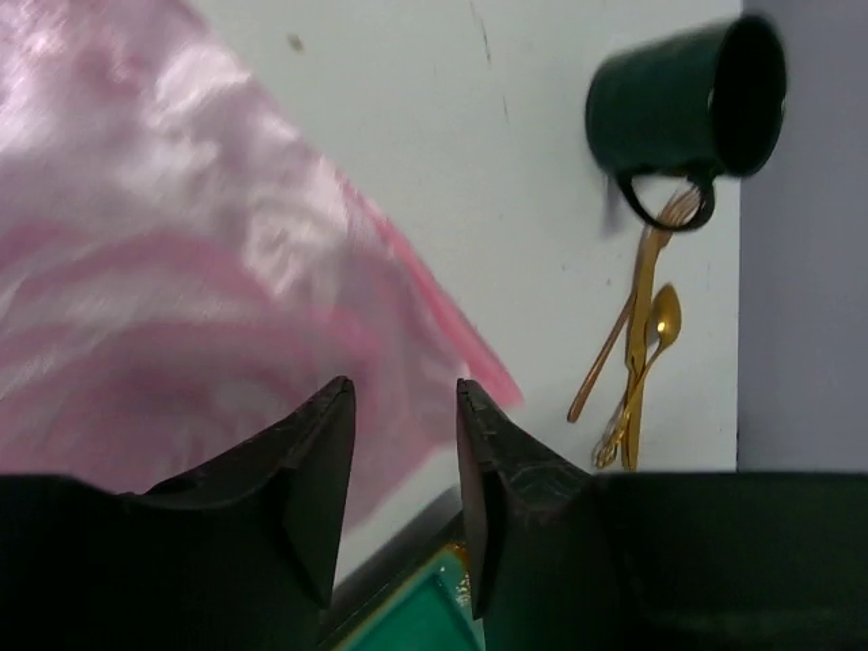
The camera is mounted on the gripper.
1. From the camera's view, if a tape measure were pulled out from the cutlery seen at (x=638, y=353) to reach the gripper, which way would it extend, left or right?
Left
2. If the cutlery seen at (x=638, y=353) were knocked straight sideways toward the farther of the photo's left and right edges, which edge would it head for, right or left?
Left
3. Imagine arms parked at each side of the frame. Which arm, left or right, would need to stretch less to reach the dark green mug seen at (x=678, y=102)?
Right
